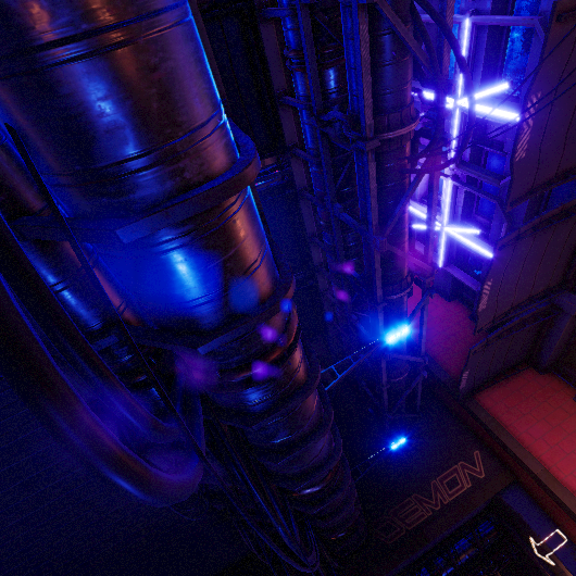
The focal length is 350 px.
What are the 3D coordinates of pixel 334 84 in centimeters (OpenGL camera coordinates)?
(124, 525, -936)

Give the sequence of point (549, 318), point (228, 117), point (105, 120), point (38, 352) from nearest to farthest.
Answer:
point (38, 352) < point (105, 120) < point (228, 117) < point (549, 318)

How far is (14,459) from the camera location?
21.3 ft

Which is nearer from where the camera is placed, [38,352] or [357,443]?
[38,352]

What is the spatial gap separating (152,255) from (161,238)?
21 cm

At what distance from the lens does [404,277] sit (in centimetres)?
1088

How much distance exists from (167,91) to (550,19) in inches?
286

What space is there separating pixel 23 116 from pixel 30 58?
41 cm

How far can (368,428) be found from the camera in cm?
1759

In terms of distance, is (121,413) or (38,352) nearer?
(38,352)

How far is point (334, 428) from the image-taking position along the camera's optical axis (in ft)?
25.7

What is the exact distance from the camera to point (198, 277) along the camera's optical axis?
3.52 metres

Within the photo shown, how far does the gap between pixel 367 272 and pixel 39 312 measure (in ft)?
31.3

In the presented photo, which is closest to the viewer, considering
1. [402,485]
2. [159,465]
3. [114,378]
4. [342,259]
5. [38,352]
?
[38,352]

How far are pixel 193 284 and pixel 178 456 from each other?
4.67 meters

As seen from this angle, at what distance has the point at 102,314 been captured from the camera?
4.29 metres

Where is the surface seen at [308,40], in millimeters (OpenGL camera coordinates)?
(481, 5415, -8068)

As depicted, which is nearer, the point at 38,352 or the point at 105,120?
the point at 38,352

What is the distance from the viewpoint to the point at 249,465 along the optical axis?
515 cm

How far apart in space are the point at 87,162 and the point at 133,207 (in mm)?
414

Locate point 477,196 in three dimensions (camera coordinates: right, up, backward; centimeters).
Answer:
(851, 406, -1532)

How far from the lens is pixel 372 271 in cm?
1006

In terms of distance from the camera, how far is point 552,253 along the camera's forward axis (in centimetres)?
1100
